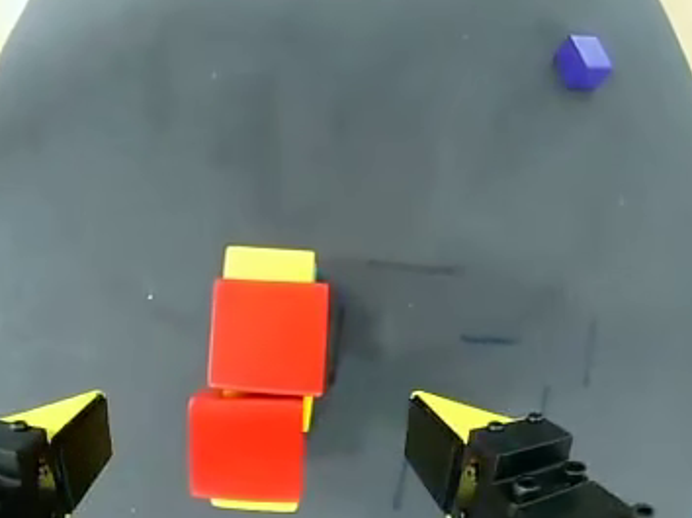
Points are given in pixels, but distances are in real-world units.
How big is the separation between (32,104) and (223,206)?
194 millimetres

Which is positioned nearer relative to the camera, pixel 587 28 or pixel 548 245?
pixel 548 245

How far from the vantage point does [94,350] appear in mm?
211

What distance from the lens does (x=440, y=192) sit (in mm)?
238

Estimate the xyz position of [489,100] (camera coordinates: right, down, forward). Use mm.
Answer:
(100, -104, 252)

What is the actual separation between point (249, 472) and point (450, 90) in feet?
0.807

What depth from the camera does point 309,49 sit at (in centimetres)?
25.3

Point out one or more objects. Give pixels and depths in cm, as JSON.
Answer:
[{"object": "red cubes", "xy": [272, 333], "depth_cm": 10.5}]

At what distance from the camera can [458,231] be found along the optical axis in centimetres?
23.5

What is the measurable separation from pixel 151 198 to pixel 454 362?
20.2cm

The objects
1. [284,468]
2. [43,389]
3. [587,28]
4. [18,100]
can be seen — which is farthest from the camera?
[587,28]

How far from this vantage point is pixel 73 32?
252mm

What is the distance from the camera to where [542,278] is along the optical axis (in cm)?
23.2

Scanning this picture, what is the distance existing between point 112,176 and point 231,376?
0.194 metres

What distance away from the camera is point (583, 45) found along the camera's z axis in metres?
0.235

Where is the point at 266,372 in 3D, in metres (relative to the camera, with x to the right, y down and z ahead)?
(-0.020, 0.029, 0.103)

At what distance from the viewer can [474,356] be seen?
0.222 metres
